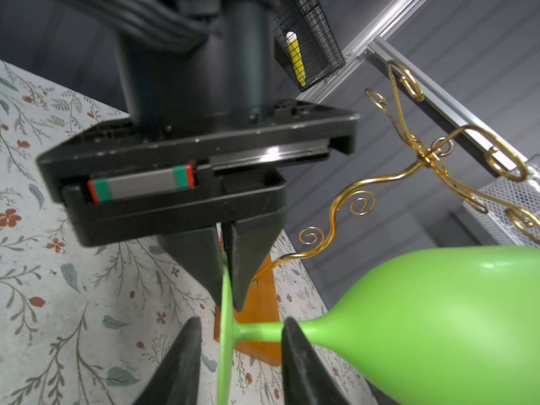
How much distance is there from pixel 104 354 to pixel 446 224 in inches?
25.08

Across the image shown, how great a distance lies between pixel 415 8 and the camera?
24.76 inches

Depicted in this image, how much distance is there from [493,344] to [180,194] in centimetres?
13.2

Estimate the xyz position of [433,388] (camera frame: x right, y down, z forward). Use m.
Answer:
(0.067, 0.072, 0.113)

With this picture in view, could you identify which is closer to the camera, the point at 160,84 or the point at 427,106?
the point at 160,84

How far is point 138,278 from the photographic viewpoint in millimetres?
276

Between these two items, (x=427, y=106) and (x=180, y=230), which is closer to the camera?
(x=180, y=230)

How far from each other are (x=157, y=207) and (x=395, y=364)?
0.12 meters

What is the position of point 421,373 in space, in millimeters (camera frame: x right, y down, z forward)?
(63, 67, 113)

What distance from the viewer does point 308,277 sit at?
64.4 cm

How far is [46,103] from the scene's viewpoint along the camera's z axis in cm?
30.4

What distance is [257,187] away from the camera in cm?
8.4

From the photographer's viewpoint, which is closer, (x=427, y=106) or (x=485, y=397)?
(x=485, y=397)

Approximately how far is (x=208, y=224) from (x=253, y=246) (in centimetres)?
2.2

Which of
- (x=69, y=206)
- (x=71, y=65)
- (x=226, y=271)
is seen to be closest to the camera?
(x=69, y=206)

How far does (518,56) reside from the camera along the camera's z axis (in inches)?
21.09

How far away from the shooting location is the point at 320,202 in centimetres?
70.7

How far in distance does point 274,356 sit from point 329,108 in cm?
35.5

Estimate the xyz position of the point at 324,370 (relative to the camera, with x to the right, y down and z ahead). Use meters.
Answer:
(0.014, 0.043, 0.071)

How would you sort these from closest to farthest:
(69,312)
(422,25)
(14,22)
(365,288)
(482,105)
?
(365,288)
(69,312)
(14,22)
(482,105)
(422,25)

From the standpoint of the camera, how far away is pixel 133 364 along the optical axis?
0.23m

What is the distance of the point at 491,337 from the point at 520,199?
423 mm

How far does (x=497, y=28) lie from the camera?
55.5 cm
